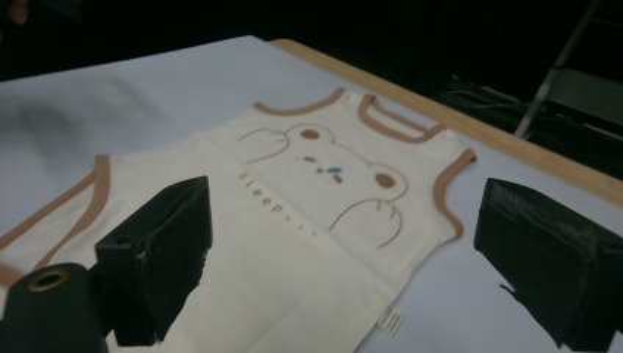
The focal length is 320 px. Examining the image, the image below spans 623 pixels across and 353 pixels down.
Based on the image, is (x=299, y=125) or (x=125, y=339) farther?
(x=299, y=125)

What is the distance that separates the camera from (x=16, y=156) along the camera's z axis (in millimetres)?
323

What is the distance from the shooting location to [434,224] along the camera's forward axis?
0.942 feet

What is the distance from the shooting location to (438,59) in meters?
1.780

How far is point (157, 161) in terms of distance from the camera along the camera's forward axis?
33.0cm

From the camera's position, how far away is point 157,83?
47.2cm

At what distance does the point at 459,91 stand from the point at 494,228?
2.186 metres

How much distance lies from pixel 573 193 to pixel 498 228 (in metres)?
0.349

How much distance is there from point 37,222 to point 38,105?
0.226 metres

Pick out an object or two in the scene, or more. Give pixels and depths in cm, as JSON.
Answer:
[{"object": "bodysuit", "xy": [294, 243], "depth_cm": 26.0}]

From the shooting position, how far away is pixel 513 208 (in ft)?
0.257

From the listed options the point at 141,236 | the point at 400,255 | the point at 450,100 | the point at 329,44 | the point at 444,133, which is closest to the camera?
the point at 141,236

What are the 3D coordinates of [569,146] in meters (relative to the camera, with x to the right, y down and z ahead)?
(1.325, -0.152, 1.624)

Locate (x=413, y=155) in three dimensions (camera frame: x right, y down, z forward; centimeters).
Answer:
(11.9, -2.4, 37.0)

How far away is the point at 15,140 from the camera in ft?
1.129

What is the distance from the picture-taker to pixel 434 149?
383mm

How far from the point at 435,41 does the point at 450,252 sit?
1.658 metres

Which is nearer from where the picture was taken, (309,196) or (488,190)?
(488,190)
